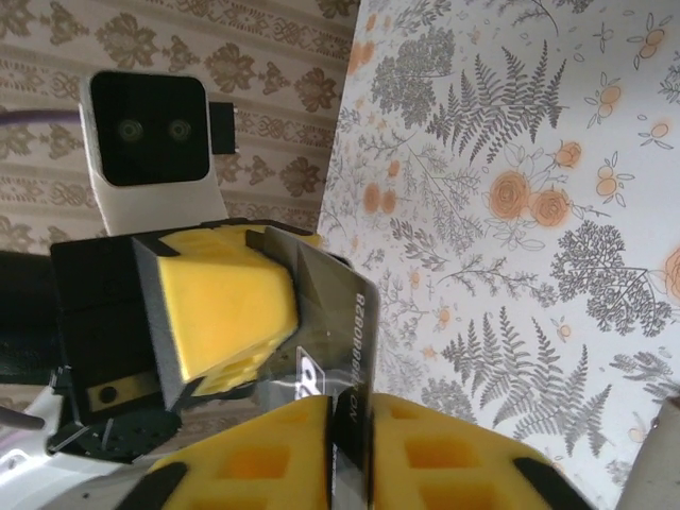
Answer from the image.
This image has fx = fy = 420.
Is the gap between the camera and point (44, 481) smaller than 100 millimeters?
No.
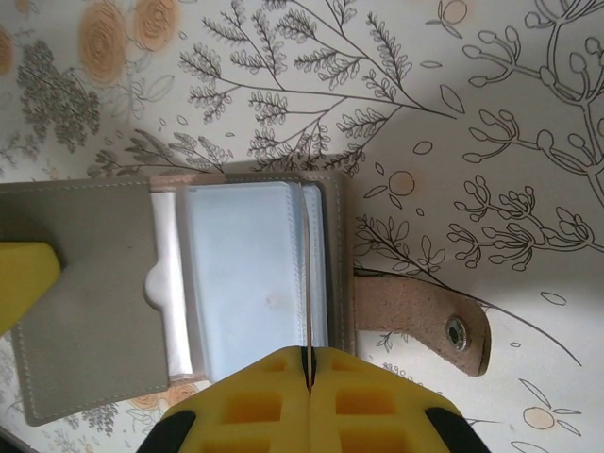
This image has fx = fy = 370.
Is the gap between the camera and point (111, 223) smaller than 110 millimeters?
No.
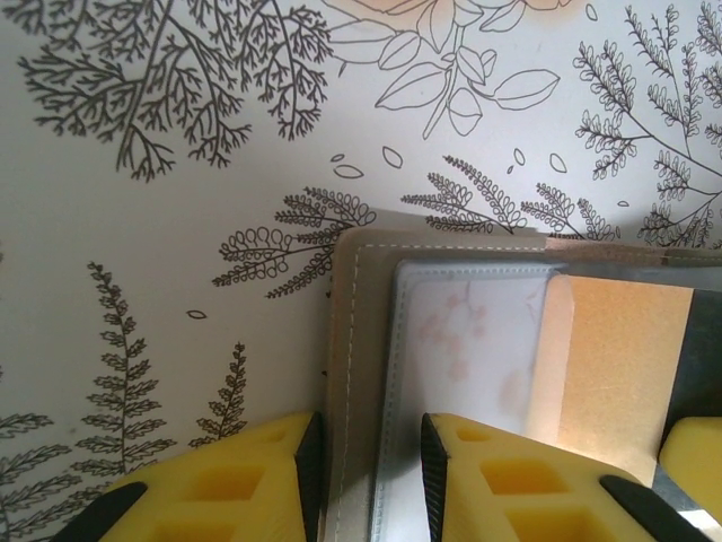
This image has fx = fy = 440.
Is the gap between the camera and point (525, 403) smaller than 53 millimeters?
No.
